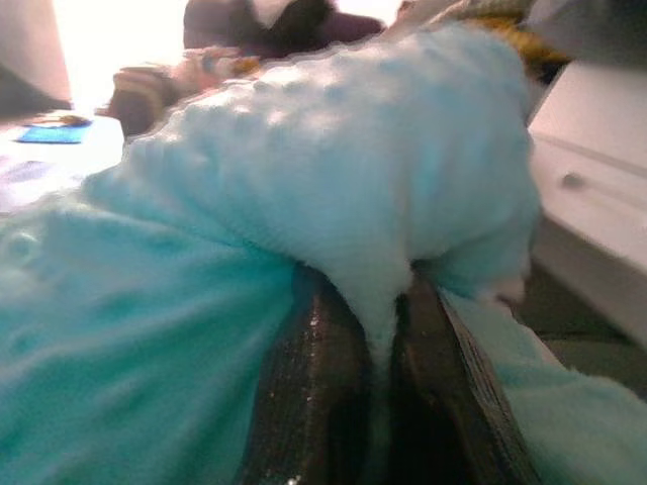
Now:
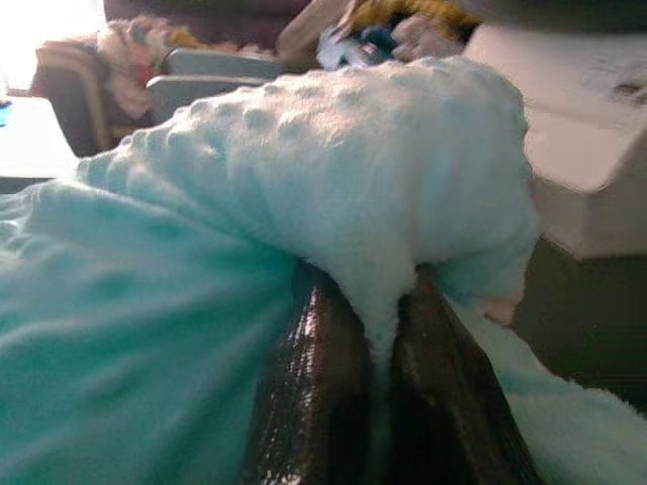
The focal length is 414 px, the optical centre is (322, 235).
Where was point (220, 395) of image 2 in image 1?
moved
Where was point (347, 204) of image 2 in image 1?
moved
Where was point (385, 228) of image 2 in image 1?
moved
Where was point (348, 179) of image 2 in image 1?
moved
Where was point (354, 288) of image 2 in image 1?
moved
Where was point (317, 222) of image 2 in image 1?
moved
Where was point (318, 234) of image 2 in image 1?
moved
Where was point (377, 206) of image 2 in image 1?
moved
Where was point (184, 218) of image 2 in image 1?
moved
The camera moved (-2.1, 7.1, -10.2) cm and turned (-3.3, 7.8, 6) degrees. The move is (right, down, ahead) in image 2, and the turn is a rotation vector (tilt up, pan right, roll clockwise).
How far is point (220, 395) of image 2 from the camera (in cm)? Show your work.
In image 1: it moved, so can't triangulate
Estimated depth ~ 8.2 cm
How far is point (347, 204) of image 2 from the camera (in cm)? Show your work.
In image 1: it moved, so can't triangulate
Estimated depth ~ 7.1 cm
